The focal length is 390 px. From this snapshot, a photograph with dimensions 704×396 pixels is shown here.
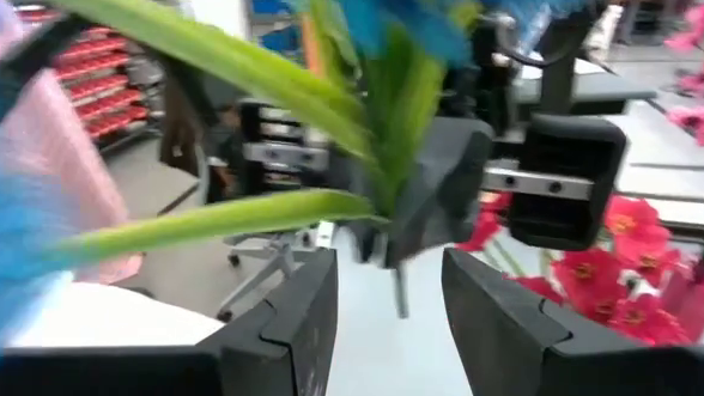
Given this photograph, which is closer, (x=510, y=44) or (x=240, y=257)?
(x=510, y=44)

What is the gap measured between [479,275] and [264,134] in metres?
0.151

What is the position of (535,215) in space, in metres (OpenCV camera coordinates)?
(0.088, 0.009, 0.184)

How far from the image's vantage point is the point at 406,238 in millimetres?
128

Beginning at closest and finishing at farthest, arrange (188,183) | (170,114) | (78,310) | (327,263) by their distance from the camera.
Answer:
(327,263)
(78,310)
(170,114)
(188,183)

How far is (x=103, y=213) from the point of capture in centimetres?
196.8

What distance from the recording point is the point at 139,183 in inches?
111.69

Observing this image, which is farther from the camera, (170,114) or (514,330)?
(170,114)

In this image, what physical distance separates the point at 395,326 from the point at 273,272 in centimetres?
143.8

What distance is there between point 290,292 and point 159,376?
42 millimetres

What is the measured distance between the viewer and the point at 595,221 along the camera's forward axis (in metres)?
0.177

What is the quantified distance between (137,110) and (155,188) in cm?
112.4

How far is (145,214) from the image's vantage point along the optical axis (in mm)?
2462

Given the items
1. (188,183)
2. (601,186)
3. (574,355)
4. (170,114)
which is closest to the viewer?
(574,355)

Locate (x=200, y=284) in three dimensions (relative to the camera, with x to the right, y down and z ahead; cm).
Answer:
(-76.2, 43.4, 193.6)

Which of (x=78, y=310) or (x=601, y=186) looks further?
(x=78, y=310)

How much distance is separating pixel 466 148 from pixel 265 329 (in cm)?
11.8

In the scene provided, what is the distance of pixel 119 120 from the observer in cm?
329.7

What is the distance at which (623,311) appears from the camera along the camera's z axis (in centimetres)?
19.6

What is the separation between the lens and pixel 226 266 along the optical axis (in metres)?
2.044

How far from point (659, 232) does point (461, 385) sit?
0.331 meters

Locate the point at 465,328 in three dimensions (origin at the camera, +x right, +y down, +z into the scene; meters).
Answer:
(0.026, 0.030, 0.088)

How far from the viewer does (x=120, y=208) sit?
2096 mm
